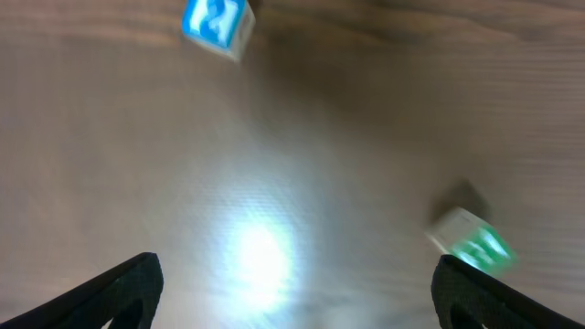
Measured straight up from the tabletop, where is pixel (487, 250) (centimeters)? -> Its height is 3.1 centimeters.
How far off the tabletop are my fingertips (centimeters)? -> The drop is 11.4 centimeters.
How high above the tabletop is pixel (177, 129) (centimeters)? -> It's 0.0 centimeters up.
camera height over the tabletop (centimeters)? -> It's 20.3 centimeters up.
